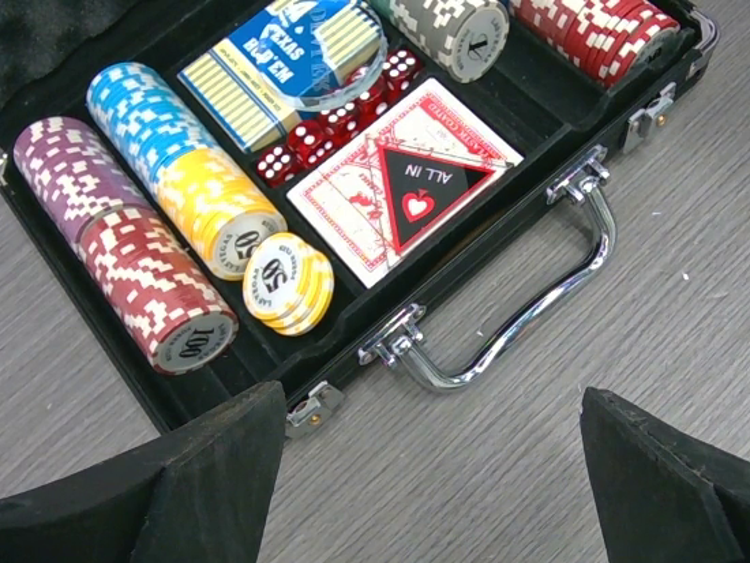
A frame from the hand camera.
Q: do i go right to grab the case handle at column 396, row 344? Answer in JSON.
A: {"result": false}
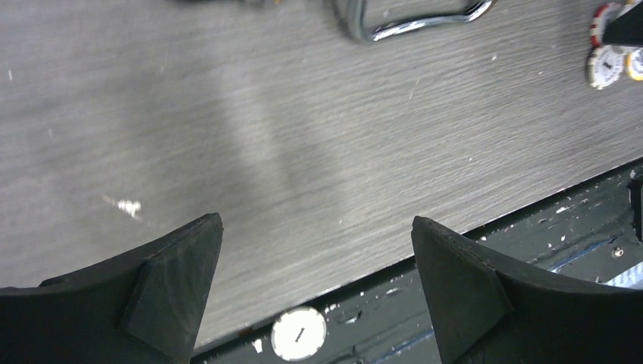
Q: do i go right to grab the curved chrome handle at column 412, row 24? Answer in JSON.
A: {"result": true}
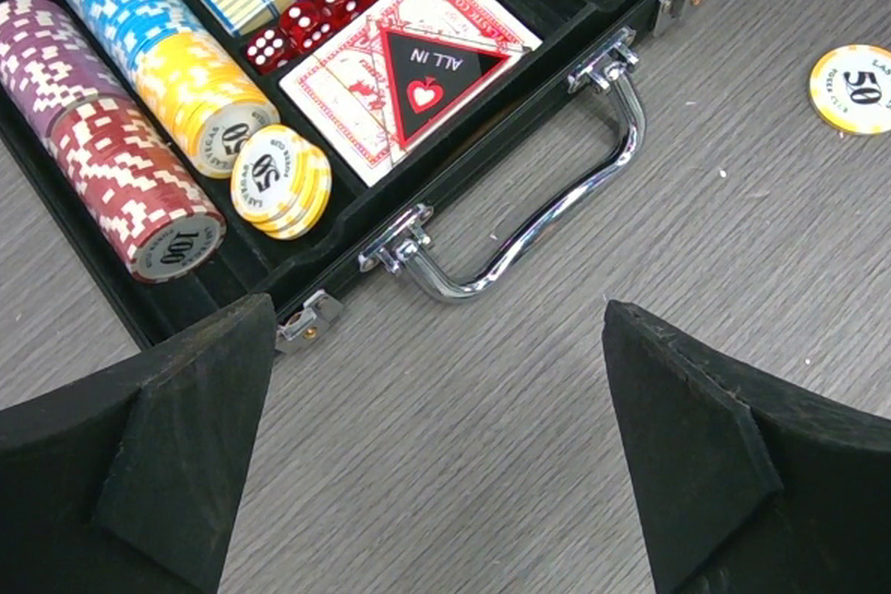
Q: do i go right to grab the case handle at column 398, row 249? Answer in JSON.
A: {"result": false}
